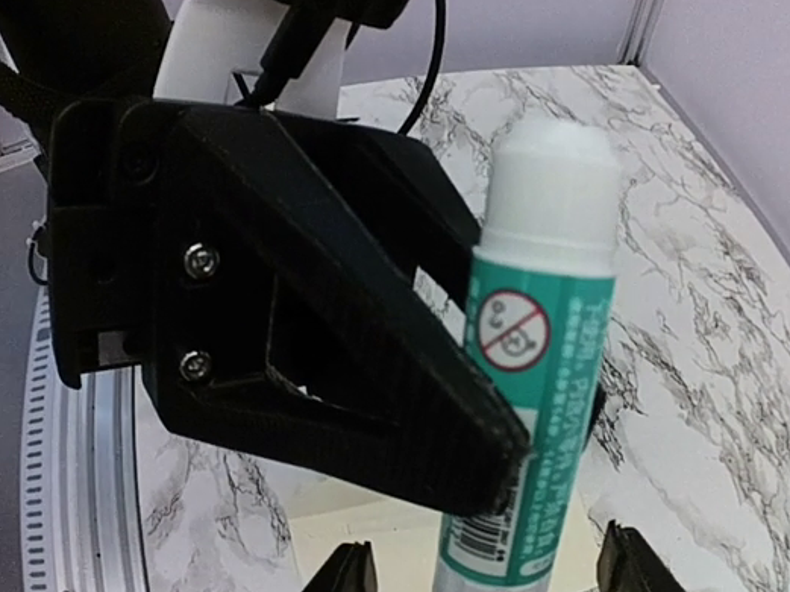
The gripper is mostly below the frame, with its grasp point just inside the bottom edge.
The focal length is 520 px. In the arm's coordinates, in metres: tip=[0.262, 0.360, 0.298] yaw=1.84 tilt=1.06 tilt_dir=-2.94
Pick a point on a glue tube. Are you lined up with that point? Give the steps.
Glue tube: pixel (540, 289)
Spot straight below the gripper: (475, 566)
Offset right in the image ≈ 0.001 m
Offset up in the image ≈ 0.026 m
Image right, in the arm's axes = (cos(yaw), sin(yaw)) = (cos(1.84), sin(1.84)) = (-0.266, 0.964)
Image up, in the arm's axes = (-sin(yaw), cos(yaw)) = (-0.964, -0.266)
Move = offset right · image right + offset up · image up = 0.001 · (-0.266, 0.964) + 0.026 · (-0.964, -0.266) = (-0.025, -0.006) m
Target = tip + move = (0.262, 0.360) + (-0.025, -0.006) = (0.237, 0.354) m
Distance to move = √((-0.025)² + (-0.006)²) = 0.026 m
Lined up (within 0.02 m)? 0.026 ≥ 0.02, so no
